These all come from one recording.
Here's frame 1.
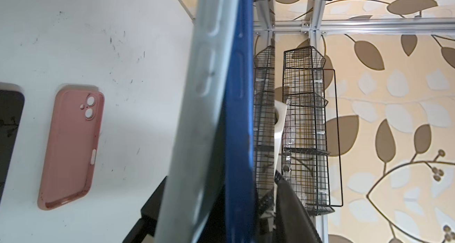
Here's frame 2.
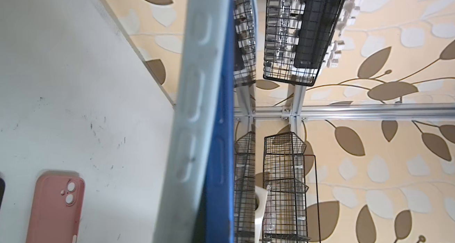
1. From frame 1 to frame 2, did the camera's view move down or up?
Up.
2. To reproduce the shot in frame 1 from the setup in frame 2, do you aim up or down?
Down.
